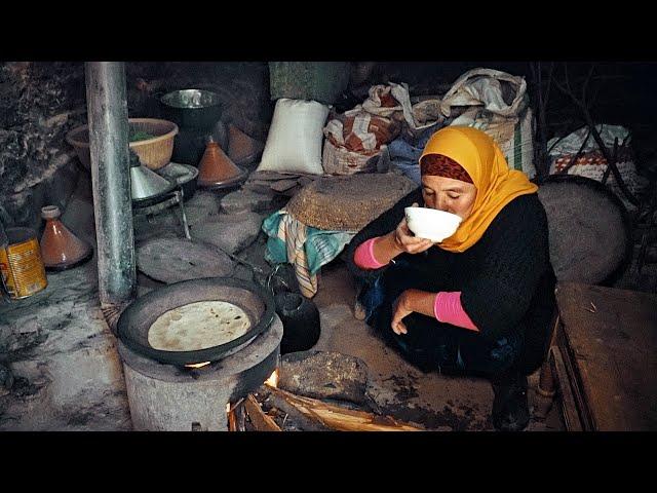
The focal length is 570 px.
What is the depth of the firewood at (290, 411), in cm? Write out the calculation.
Endpoints: (261, 387), (328, 431)
True size ≈ 33.2 cm
Size in the image = sqrt((328 - 261)^2 + (431 - 387)^2) = 80 px
Distance = focal length * true size / size in the image = 570 * 33.2 / 80 = 236.6 cm
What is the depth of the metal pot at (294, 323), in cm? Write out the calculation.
Endpoints: (290, 291), (290, 353)
True size ≈ 37.5 cm
Size in the image = 353 - 291 = 62 px
Distance = focal length * true size / size in the image = 570 * 37.5 / 62 = 344.8 cm
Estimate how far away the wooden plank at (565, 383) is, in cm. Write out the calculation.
Endpoints: (554, 346), (574, 431)
True size ≈ 36.3 cm
Size in the image = sqrt((574 - 554)^2 + (431 - 346)^2) = 87 px
Distance = focal length * true size / size in the image = 570 * 36.3 / 87 = 237.8 cm
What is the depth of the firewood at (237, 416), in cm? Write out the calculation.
Endpoints: (238, 400), (239, 431)
True size ≈ 13.3 cm
Size in the image = sqrt((239 - 238)^2 + (431 - 400)^2) = 31 px
Distance = focal length * true size / size in the image = 570 * 13.3 / 31 = 244.5 cm
